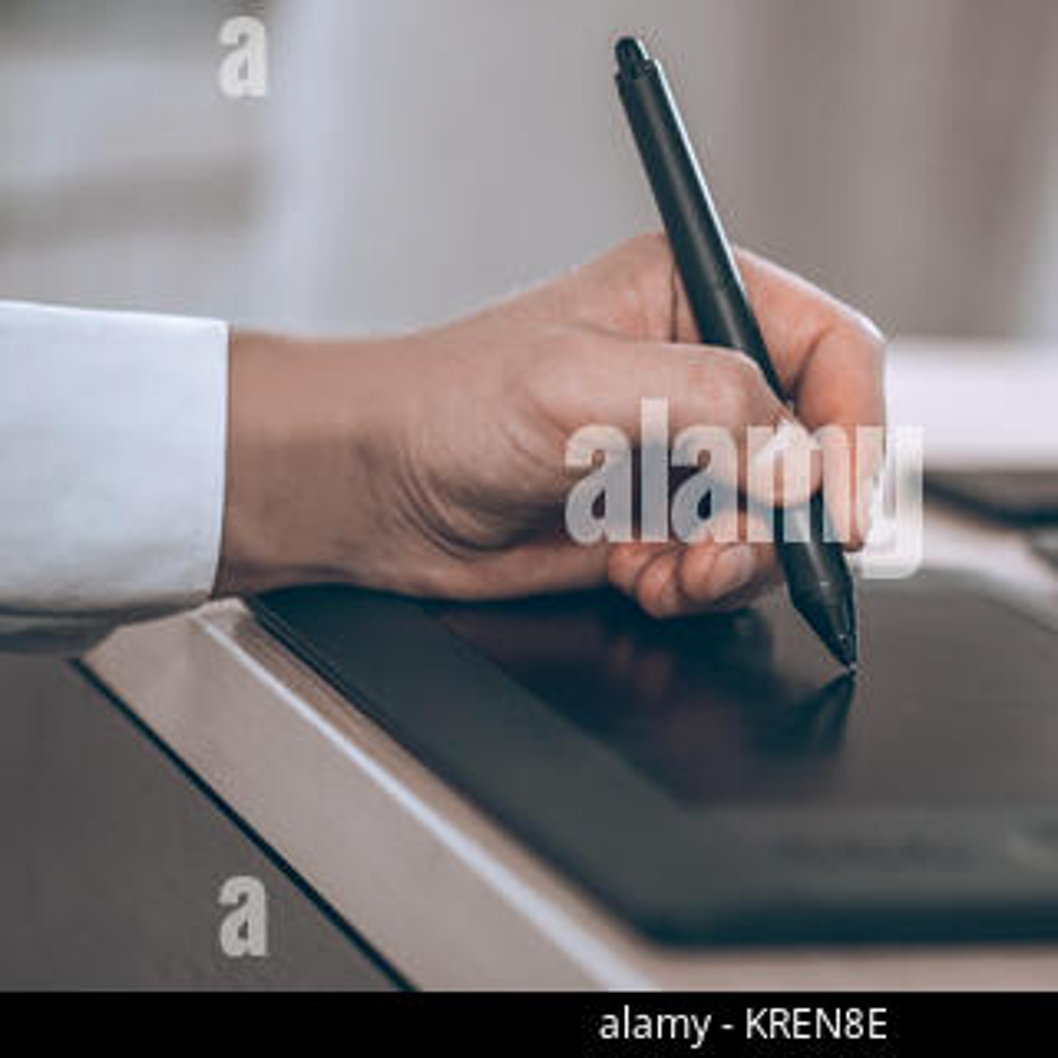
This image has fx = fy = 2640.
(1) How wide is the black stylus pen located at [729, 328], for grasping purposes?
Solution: 1.2 cm
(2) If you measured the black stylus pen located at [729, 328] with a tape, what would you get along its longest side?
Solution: 14.5 cm
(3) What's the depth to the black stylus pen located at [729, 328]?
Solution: 57.0 cm
